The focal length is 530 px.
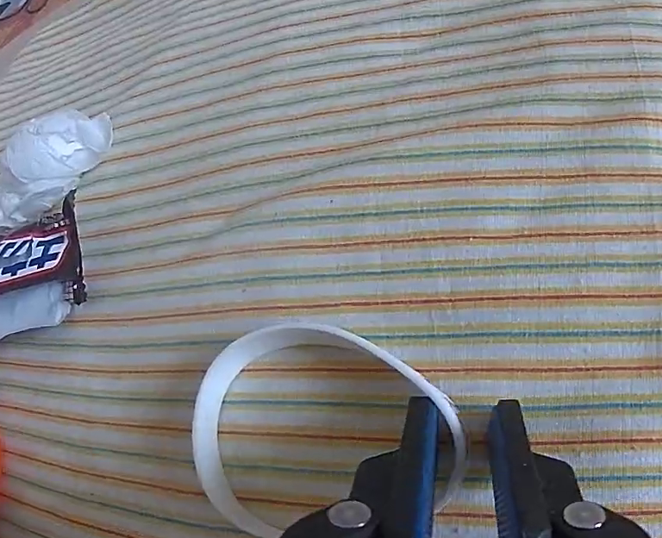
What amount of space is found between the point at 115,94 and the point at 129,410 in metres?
0.160

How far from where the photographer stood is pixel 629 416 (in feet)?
0.354

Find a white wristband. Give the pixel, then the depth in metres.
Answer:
[296, 334], 0.146 metres

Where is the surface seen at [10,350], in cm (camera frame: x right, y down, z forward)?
(-14.4, 3.4, 20.1)

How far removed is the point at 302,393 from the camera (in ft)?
0.467

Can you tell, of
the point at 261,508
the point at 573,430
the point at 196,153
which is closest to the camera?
the point at 573,430

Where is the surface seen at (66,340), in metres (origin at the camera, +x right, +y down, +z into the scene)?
(-0.104, 0.027, 0.187)

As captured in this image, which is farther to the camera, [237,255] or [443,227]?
[237,255]

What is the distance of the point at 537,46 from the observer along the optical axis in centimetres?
16.1

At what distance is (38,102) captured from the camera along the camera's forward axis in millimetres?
285

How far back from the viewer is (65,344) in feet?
0.613

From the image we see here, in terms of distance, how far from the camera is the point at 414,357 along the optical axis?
0.135 metres

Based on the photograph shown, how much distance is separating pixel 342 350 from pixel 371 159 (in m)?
0.060

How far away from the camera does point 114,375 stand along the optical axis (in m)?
0.172

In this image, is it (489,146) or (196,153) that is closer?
(489,146)

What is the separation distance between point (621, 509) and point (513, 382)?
4.2cm

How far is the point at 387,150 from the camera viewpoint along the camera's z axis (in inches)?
6.40

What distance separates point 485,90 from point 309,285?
0.084 metres
